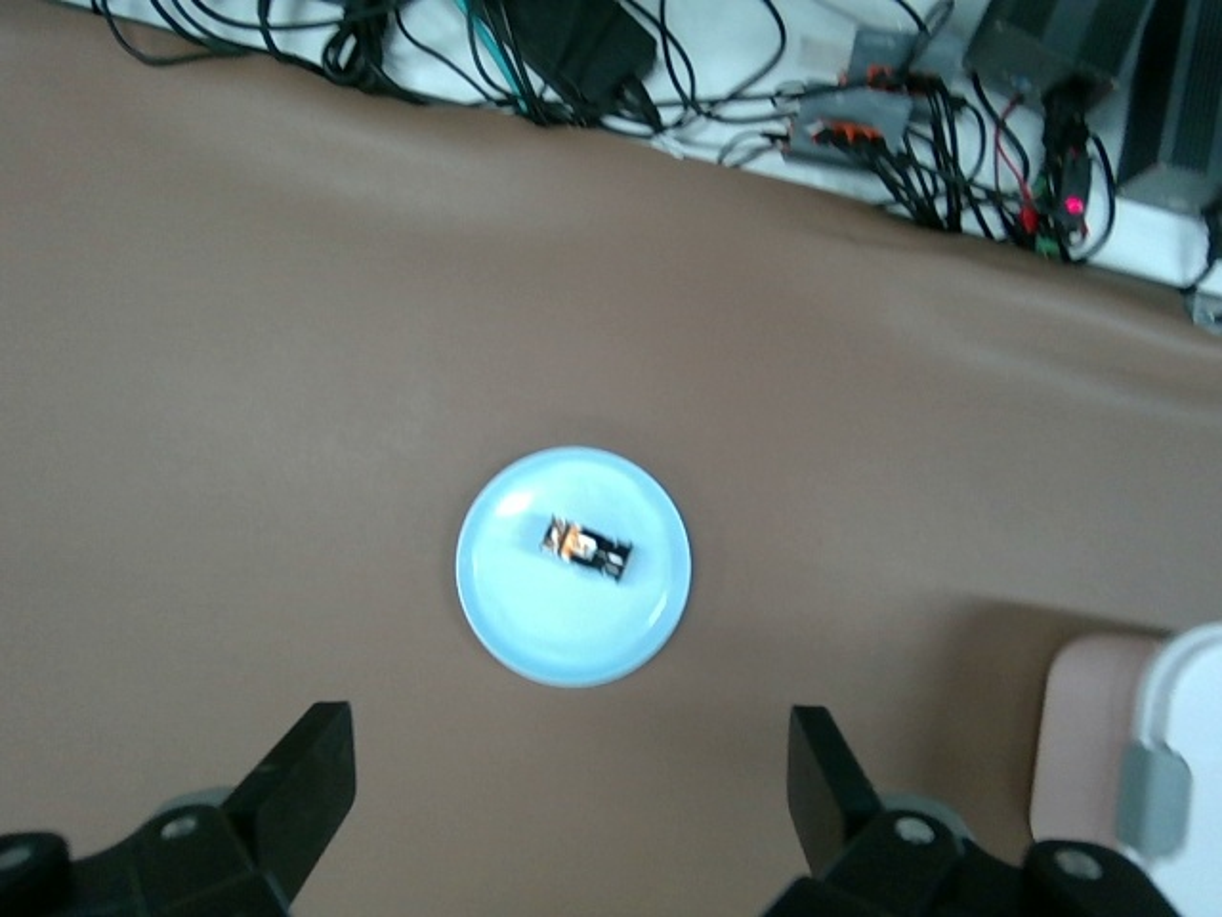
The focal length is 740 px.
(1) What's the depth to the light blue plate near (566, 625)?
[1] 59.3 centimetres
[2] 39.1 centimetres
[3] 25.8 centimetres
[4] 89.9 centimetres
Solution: [1]
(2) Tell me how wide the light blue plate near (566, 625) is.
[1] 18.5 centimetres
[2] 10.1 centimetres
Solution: [1]
